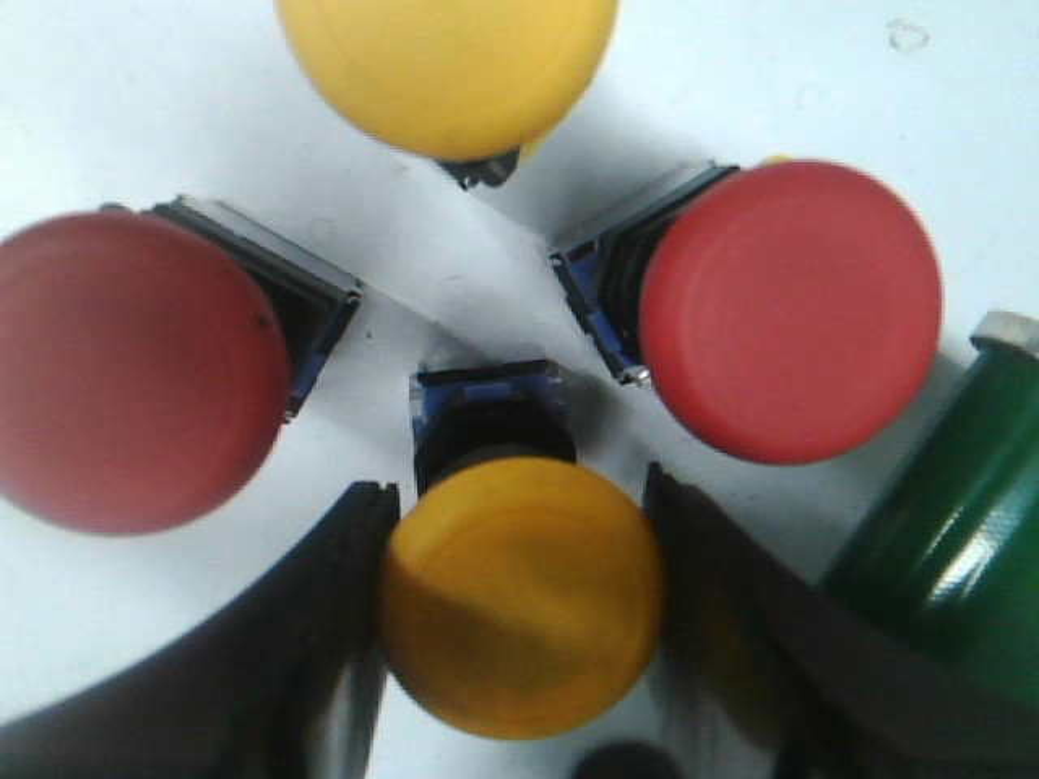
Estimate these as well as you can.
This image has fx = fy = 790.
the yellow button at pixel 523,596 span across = 0.04 m
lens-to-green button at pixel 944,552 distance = 0.12 m
